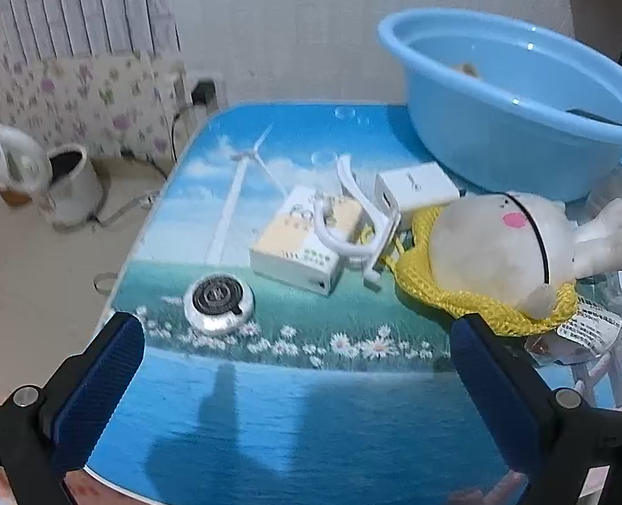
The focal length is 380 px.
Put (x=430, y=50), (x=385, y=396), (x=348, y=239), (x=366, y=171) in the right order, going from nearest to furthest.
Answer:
(x=385, y=396) < (x=348, y=239) < (x=366, y=171) < (x=430, y=50)

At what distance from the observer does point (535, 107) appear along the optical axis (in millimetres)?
162

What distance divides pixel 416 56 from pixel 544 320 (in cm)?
16.6

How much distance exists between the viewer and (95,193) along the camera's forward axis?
100.7 centimetres

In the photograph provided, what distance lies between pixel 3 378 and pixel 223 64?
99.0 centimetres

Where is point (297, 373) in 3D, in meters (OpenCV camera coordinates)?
(-0.006, 0.059, 0.177)

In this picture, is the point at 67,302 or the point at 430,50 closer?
the point at 430,50

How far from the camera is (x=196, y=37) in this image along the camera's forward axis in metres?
0.76

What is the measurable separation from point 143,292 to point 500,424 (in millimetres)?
198

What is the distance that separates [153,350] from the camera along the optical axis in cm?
18.4

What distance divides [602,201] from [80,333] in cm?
99.4

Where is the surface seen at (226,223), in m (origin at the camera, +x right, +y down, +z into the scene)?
(-0.057, -0.019, 0.248)

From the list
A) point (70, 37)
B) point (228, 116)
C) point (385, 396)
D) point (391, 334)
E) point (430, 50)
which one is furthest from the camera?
point (70, 37)

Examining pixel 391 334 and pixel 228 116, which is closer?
pixel 391 334

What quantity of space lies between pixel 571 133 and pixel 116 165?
124.1 cm

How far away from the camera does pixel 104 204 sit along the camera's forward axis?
3.487 feet

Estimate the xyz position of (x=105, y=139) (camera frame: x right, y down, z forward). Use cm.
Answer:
(-66.2, -34.9, 104.4)

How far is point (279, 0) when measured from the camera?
0.67 metres

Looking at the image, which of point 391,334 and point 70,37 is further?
point 70,37

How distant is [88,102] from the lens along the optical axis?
94.0 cm

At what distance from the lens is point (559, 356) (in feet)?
0.50

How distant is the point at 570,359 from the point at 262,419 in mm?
154

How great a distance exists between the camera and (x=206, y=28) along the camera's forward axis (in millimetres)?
738
